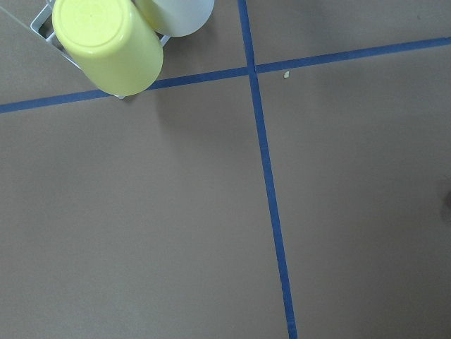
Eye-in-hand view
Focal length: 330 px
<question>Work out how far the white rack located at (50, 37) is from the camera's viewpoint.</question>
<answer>Around 0.376 metres.</answer>
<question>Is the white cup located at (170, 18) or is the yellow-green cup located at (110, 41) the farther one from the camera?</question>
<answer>The white cup, I'd say.</answer>
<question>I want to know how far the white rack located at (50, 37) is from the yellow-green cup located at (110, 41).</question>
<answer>0.203 metres or so.</answer>
